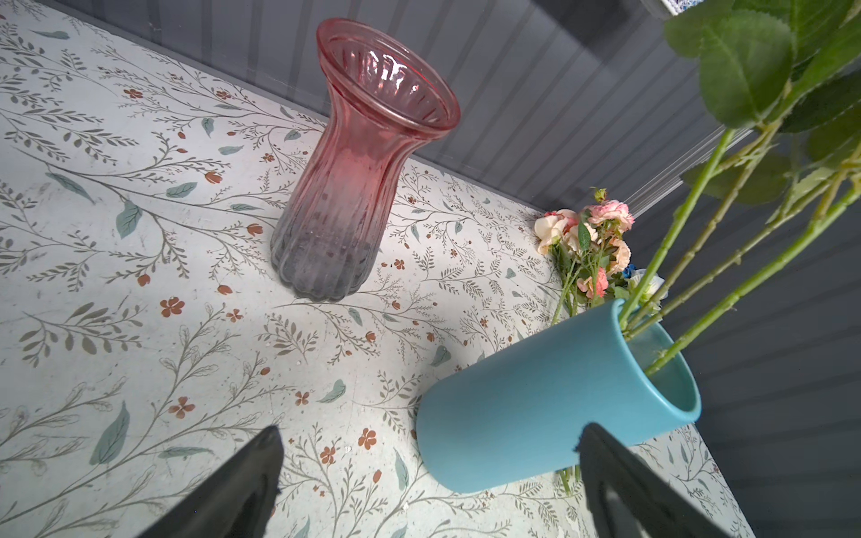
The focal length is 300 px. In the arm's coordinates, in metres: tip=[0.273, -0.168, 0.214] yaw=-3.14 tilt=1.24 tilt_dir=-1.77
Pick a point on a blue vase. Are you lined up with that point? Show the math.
Blue vase: at (503, 417)
Going straight down, the gripper lands at: (299, 502)
Error right in the picture ~ 0.100 m
Error up in the picture ~ 0.040 m
Picture right, in the arm's axes = (cos(yaw), sin(yaw)) = (cos(-3.14), sin(-3.14)) = (-1.000, -0.002)
Picture up, in the arm's axes = (-sin(yaw), cos(yaw)) = (0.002, -1.000)
Move = error right * picture right + error up * picture up = 0.100 * (-1.000, -0.002) + 0.040 * (0.002, -1.000) = (-0.100, -0.040) m
Goal = tip + move = (0.273, -0.168) + (-0.100, -0.040) = (0.173, -0.208) m
Length of the move = sqrt((-0.100)**2 + (-0.040)**2) = 0.108 m
Lined up (within 0.02 m)? 0.108 >= 0.02, so no
